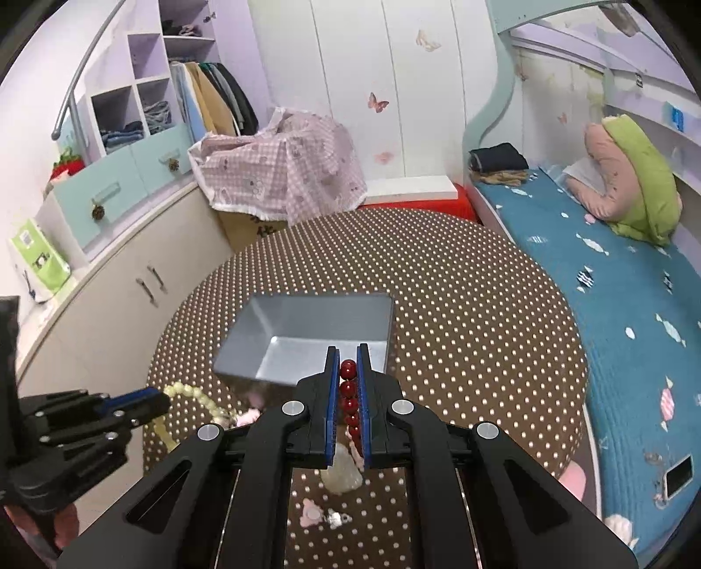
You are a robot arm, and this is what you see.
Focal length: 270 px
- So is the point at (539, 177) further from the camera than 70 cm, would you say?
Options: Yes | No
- Yes
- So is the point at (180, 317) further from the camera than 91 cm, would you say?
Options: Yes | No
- No
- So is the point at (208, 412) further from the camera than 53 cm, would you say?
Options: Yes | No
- No
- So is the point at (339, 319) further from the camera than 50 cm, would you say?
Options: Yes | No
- No
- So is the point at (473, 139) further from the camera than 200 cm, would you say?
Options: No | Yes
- No
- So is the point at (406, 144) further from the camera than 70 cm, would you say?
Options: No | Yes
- Yes
